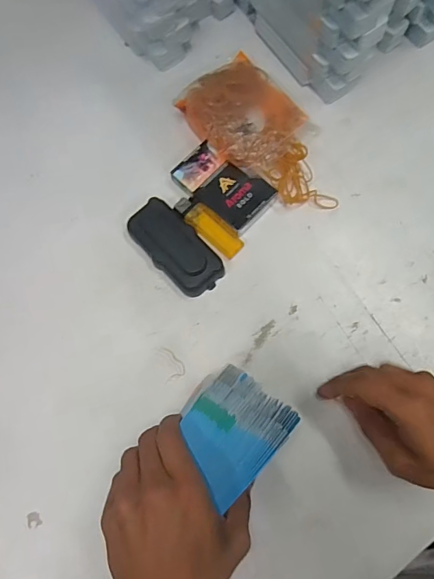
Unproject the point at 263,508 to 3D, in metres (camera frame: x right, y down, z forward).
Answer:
(0.041, 0.197, 0.371)

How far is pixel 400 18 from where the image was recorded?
0.459 m

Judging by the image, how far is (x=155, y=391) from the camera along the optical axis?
40.5 centimetres

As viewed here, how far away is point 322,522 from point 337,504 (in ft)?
0.069

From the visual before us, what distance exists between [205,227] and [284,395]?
0.185 meters

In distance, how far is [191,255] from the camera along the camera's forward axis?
0.414 meters

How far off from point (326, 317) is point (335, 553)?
21.0 cm

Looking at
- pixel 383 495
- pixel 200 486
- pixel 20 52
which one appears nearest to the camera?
pixel 200 486

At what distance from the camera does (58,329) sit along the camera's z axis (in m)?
0.424

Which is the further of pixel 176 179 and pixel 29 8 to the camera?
pixel 29 8

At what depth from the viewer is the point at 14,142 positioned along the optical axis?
0.494 m

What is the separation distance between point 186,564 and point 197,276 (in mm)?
239

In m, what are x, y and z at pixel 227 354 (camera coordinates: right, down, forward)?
(0.010, 0.064, 0.409)

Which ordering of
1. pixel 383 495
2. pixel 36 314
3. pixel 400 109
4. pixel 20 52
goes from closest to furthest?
pixel 383 495
pixel 36 314
pixel 400 109
pixel 20 52

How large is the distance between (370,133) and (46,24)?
407 millimetres

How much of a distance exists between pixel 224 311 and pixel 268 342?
0.053 meters

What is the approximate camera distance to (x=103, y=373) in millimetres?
414

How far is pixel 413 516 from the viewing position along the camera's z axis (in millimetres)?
362

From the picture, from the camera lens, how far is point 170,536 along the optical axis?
278mm

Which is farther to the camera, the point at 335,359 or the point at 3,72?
the point at 3,72

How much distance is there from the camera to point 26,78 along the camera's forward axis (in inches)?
20.19

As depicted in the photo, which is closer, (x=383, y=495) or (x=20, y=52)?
(x=383, y=495)

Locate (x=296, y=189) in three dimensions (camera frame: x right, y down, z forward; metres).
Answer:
(0.085, -0.105, 0.449)
